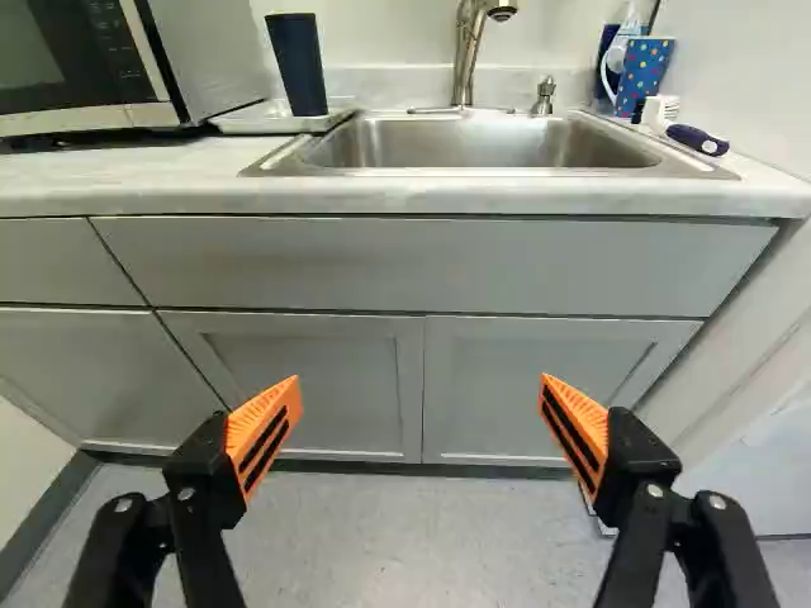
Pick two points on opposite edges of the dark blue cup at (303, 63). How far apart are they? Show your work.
True span ≈ 7.6 cm
Edges: (279, 67), (321, 61)
Span in pixels = √((321 − 279)² + (67 − 61)²) = 42 px
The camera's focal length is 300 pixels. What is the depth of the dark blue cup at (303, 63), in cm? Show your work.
Distance from the camera = focal length × true span / span in pixels = 300 × 7.6 / 42 = 54.3 cm
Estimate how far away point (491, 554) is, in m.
0.777
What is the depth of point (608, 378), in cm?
58.3
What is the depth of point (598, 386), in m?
0.600
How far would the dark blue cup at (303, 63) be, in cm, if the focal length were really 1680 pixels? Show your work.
Distance from the camera = focal length × true span / span in pixels = 1680 × 7.6 / 42 = 304.0 cm
